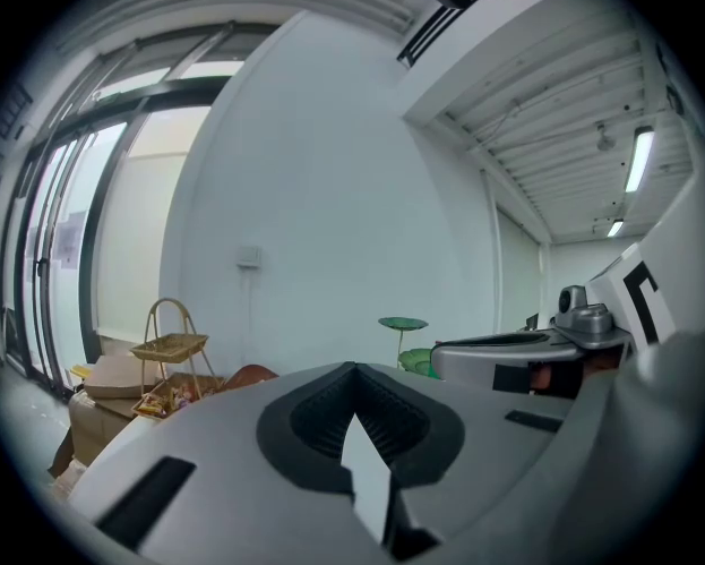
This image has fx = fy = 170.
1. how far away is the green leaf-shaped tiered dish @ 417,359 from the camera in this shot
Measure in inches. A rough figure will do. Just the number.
20
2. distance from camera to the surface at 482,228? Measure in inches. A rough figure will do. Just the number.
52
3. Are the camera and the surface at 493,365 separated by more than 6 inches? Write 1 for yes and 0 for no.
0
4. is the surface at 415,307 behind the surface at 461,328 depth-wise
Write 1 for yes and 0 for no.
0
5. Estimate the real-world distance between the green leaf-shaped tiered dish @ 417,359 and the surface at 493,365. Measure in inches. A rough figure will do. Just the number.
18
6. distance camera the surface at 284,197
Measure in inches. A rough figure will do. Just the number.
26
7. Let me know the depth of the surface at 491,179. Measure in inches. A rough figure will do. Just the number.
59
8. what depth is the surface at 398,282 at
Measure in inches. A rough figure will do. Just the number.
35
